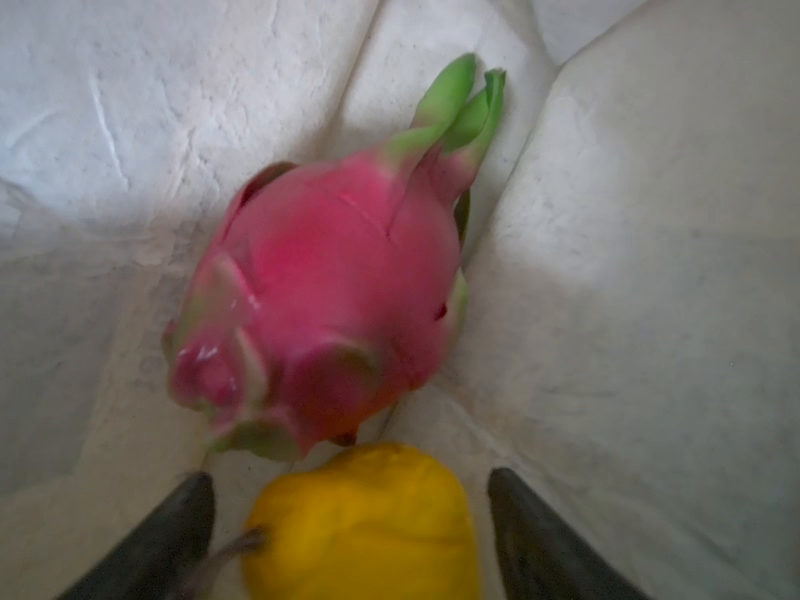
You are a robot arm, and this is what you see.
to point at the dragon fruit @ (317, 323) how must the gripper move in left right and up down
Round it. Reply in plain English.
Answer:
0.01 m left and 0.04 m up, roughly.
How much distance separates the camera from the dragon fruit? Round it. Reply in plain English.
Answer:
0.08 m or so.
